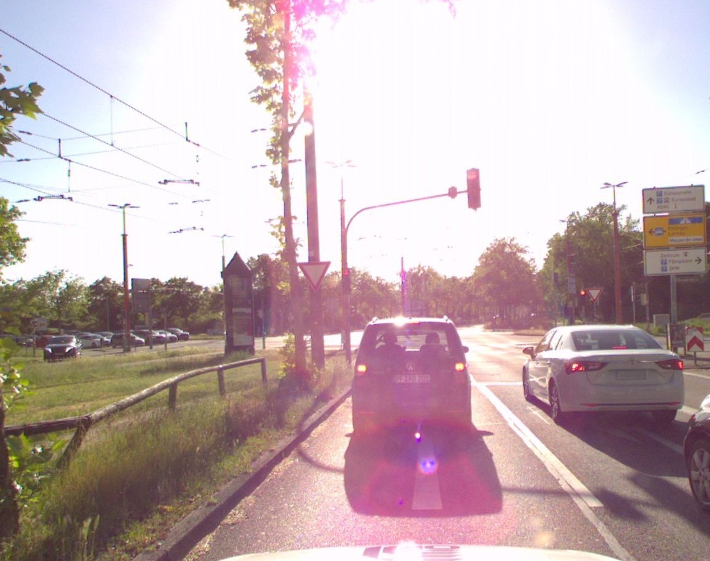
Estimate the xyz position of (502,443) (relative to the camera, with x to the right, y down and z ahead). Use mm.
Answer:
(1880, 2029, 7255)

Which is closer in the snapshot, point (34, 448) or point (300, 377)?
point (34, 448)

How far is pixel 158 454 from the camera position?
232 inches

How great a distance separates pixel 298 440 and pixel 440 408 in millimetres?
1943

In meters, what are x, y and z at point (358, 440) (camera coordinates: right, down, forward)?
(0.07, 2.13, 7.89)

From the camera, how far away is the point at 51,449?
397 cm

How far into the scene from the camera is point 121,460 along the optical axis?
5232mm

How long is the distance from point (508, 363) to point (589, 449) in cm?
1516

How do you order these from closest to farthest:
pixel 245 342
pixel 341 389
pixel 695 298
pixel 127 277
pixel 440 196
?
pixel 341 389
pixel 440 196
pixel 245 342
pixel 127 277
pixel 695 298

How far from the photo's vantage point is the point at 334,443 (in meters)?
7.84

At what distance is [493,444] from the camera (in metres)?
7.36

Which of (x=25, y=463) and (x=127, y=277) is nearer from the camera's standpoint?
(x=25, y=463)

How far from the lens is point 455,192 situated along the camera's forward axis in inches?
676

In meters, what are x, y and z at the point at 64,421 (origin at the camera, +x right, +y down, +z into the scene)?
(-2.58, 1.26, 5.50)

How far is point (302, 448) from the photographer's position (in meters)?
7.39

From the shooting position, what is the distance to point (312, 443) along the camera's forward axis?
757 cm

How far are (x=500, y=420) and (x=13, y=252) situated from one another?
2985cm

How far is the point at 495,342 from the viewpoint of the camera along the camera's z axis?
1615 inches

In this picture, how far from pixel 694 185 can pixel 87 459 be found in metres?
22.4

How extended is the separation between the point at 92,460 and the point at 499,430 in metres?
5.22

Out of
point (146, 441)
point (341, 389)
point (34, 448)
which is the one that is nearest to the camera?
point (34, 448)

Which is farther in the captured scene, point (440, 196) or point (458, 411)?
point (440, 196)

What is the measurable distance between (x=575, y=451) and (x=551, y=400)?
2.38m
